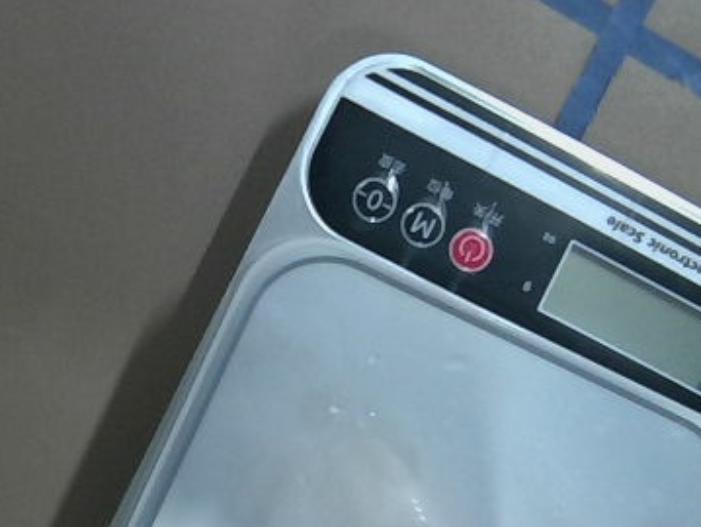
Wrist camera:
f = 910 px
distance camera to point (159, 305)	24.9 cm
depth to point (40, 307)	24.3 cm
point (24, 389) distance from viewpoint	24.1 cm
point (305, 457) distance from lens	22.9 cm
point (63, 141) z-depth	24.6 cm
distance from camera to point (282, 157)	25.7 cm
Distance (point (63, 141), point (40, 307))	4.6 cm
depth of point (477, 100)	25.2 cm
